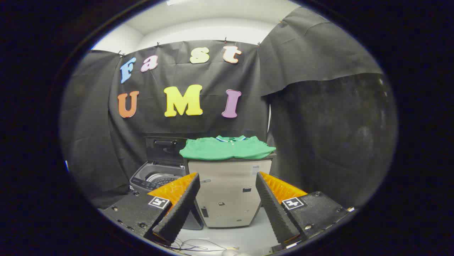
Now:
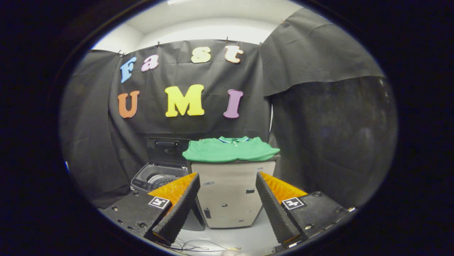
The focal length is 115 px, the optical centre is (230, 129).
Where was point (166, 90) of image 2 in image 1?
[165, 90]
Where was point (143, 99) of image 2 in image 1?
[142, 99]
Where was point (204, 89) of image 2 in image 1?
[203, 89]
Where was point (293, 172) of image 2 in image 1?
[291, 172]
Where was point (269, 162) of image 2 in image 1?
[265, 160]
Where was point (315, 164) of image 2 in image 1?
[312, 163]
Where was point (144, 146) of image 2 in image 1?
[143, 145]
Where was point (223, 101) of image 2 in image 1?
[221, 101]
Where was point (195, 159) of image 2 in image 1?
[192, 157]
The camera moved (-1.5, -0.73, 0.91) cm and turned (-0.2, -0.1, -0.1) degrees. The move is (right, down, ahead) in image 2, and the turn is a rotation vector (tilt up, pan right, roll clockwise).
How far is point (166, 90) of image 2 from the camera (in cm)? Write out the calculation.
Match in image 1: (165, 90)
Lens distortion: too large to triangulate
Depth by eye ≈ 88.1 cm
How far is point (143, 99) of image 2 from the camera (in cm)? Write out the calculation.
Match in image 1: (142, 99)
Lens distortion: too large to triangulate
Depth by eye ≈ 83.6 cm
